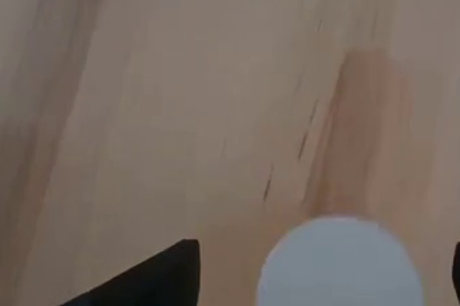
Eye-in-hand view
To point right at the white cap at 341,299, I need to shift 0.1 cm to the right and 0.5 cm down.
